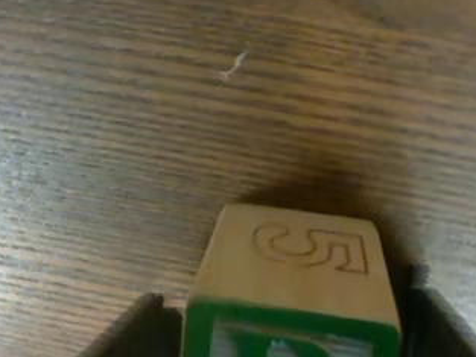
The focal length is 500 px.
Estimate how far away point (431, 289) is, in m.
0.098
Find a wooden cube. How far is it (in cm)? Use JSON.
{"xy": [294, 321], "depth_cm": 7.0}
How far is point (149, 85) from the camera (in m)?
0.092
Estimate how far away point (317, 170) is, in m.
0.093
